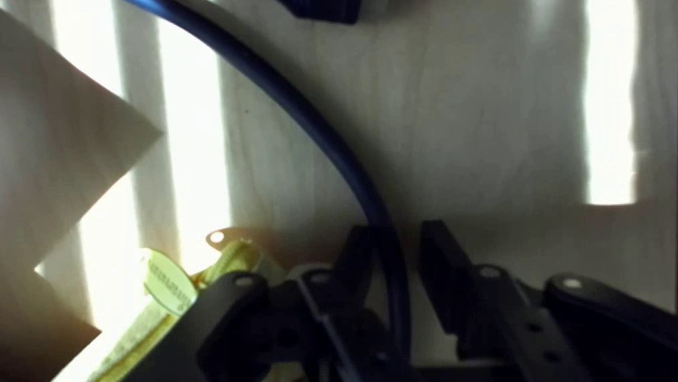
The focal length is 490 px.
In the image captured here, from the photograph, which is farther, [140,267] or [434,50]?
[434,50]

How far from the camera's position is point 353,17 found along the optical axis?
150mm

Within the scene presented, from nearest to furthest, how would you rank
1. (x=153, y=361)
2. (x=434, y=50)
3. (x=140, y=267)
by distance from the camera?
(x=153, y=361), (x=140, y=267), (x=434, y=50)

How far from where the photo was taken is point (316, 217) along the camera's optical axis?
0.546ft

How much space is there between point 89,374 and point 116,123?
74 millimetres

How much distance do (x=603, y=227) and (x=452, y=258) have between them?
0.084m

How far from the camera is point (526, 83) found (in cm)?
17.8

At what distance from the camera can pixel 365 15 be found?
16.3 cm

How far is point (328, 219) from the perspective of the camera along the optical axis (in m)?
0.167

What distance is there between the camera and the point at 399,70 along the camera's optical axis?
0.167 m

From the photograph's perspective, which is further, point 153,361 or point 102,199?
point 102,199

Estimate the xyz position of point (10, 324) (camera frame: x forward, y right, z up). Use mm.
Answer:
(149, -104, -42)

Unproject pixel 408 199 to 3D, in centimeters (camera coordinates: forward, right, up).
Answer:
(17.3, 2.4, -0.3)

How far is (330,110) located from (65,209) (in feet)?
0.296

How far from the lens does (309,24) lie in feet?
0.523

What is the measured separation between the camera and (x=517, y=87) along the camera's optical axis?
17.7 centimetres

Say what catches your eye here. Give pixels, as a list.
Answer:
- cable (338,149)

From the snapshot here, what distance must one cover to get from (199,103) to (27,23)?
0.055 meters
